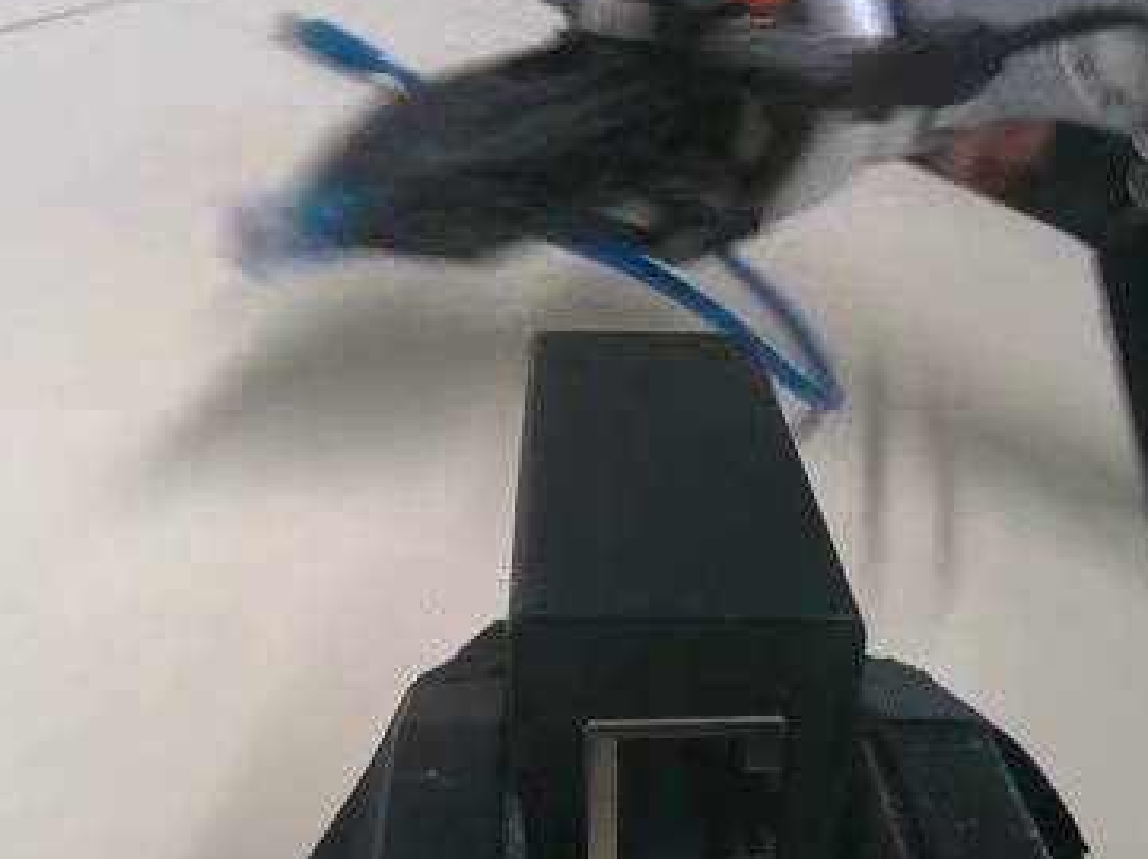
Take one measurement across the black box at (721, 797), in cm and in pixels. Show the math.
True span: about 1.9 cm
Edges: (521, 793), (845, 800)
Apparent span = sqrt((845 - 521)^2 + (800 - 793)^2) = 324 px
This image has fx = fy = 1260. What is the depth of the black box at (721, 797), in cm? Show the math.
Distance from the camera = focal length * true span / apparent span = 1260 * 1.9 / 324 = 7.4 cm
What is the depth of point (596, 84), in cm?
25.6
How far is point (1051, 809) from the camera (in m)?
0.073
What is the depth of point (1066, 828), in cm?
7.2
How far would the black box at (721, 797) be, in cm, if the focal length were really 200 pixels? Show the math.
Distance from the camera = focal length * true span / apparent span = 200 * 1.9 / 324 = 1.2 cm
